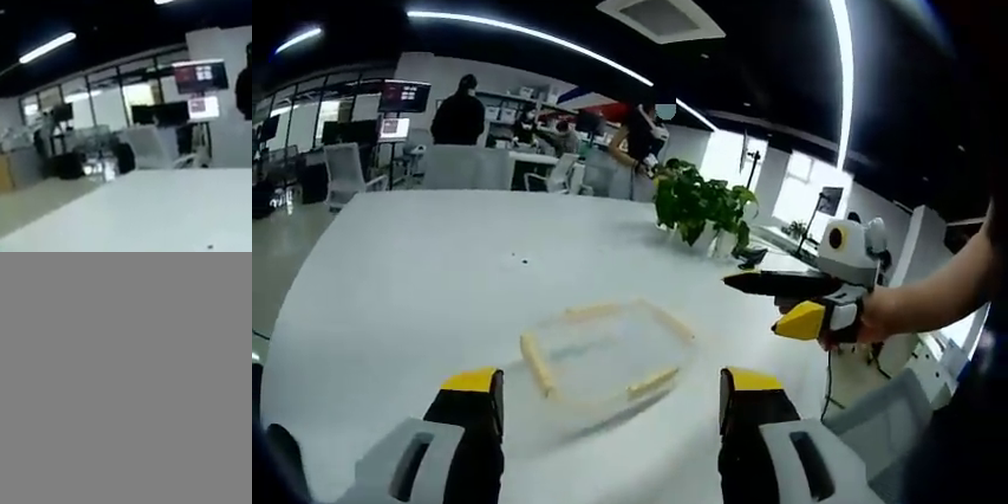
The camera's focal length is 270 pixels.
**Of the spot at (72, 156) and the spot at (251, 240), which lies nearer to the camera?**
the spot at (251, 240)

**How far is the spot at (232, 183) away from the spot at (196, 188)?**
about 12cm

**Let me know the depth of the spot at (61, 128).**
about 532cm

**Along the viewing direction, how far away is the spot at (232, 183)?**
about 81cm

